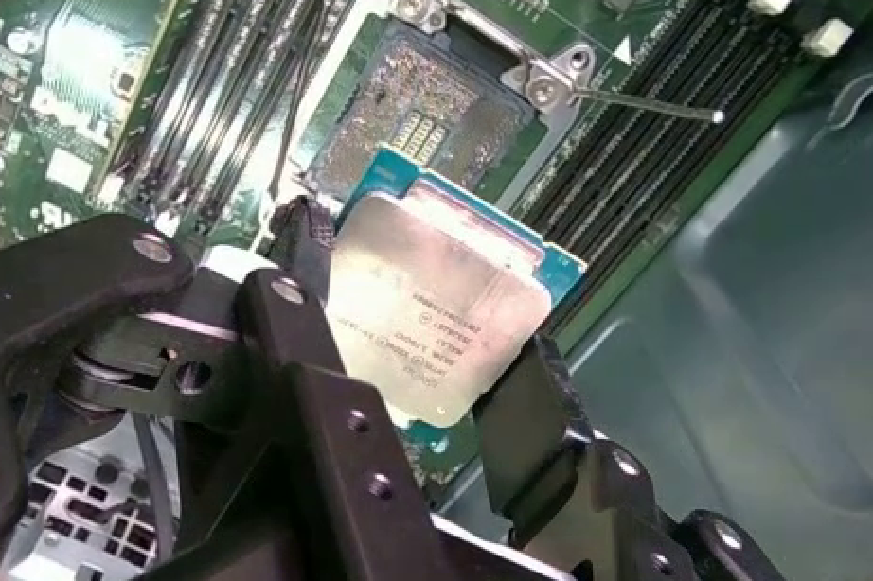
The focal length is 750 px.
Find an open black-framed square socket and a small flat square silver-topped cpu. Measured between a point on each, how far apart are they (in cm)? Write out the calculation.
Open black-framed square socket: pixel (419, 106), depth: about 23.4 cm
Small flat square silver-topped cpu: pixel (438, 326), depth: about 14.9 cm
Gap across the image: about 7.2 cm
Depth gap = 23.4 - 14.9 = 8.5 cm
Total distance = sqrt(gap across the image^2 + depth gap^2) = sqrt(7.2^2 + 8.5^2) = 11.1 cm
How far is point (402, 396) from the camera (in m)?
0.158
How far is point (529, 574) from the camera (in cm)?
9.4
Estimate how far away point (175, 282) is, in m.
0.106
